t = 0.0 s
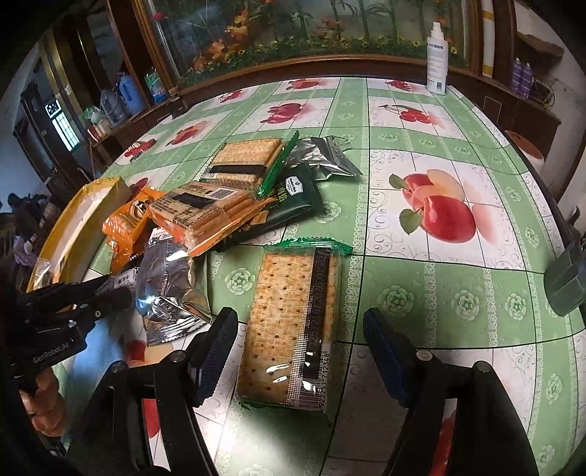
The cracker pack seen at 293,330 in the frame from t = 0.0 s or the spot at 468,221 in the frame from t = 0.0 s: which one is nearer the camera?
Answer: Checking the cracker pack seen at 293,330 in the frame from t = 0.0 s against the spot at 468,221 in the frame from t = 0.0 s, the one with less depth is the cracker pack seen at 293,330 in the frame from t = 0.0 s.
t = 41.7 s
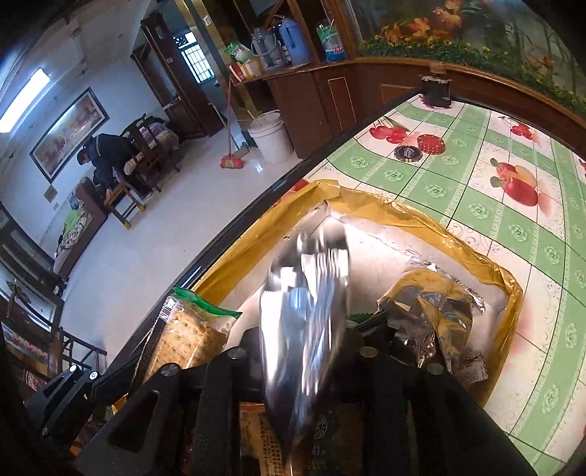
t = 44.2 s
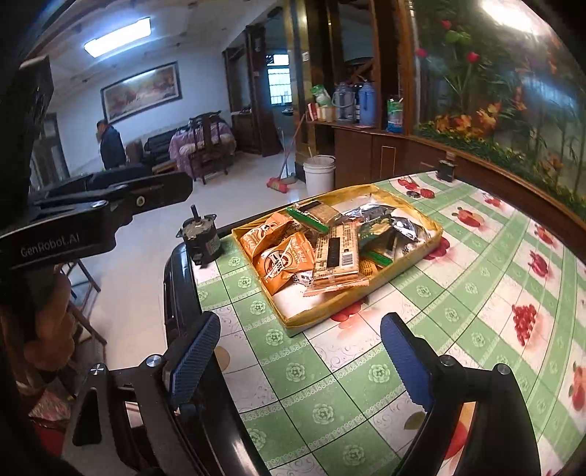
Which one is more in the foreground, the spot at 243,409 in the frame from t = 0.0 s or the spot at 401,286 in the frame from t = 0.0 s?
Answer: Measured from the camera, the closer of the spot at 243,409 in the frame from t = 0.0 s and the spot at 401,286 in the frame from t = 0.0 s is the spot at 243,409 in the frame from t = 0.0 s.
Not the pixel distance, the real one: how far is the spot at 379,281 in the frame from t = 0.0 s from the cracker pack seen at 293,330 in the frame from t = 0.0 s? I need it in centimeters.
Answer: The spot at 379,281 in the frame from t = 0.0 s and the cracker pack seen at 293,330 in the frame from t = 0.0 s sit about 6.3 cm from each other.
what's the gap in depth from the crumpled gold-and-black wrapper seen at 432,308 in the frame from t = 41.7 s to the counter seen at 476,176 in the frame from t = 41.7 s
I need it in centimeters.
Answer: The depth gap between the crumpled gold-and-black wrapper seen at 432,308 in the frame from t = 41.7 s and the farther counter seen at 476,176 in the frame from t = 41.7 s is 8.1 cm.
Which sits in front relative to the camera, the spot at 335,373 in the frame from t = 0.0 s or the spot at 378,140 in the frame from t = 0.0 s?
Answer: Comparing how far the spot at 335,373 in the frame from t = 0.0 s and the spot at 378,140 in the frame from t = 0.0 s are from the camera, the nearer is the spot at 335,373 in the frame from t = 0.0 s.
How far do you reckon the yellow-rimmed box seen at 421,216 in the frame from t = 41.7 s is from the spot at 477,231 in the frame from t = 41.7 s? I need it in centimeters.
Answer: From the yellow-rimmed box seen at 421,216 in the frame from t = 41.7 s to the spot at 477,231 in the frame from t = 41.7 s it is 7.8 cm.
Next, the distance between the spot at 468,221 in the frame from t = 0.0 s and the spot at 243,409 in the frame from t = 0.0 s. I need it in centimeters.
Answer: The spot at 468,221 in the frame from t = 0.0 s and the spot at 243,409 in the frame from t = 0.0 s sit about 20.9 cm from each other.
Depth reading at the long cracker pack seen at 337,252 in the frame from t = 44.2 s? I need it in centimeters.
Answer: In camera coordinates, the long cracker pack seen at 337,252 in the frame from t = 44.2 s has a depth of 26.6 cm.
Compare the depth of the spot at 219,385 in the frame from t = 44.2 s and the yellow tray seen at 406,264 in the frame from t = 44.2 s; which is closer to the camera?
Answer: Of the yellow tray seen at 406,264 in the frame from t = 44.2 s and the spot at 219,385 in the frame from t = 44.2 s, the one nearer the lens is the spot at 219,385 in the frame from t = 44.2 s.
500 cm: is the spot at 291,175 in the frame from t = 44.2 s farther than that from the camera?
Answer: no
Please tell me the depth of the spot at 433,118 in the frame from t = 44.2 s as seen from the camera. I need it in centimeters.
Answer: The spot at 433,118 in the frame from t = 44.2 s lies at roughly 109.6 cm from the camera.
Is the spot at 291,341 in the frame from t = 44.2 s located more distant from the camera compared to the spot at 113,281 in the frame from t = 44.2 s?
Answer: no
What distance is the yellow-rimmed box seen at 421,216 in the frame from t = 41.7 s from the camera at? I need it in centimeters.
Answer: The yellow-rimmed box seen at 421,216 in the frame from t = 41.7 s has a depth from the camera of 13.9 cm.
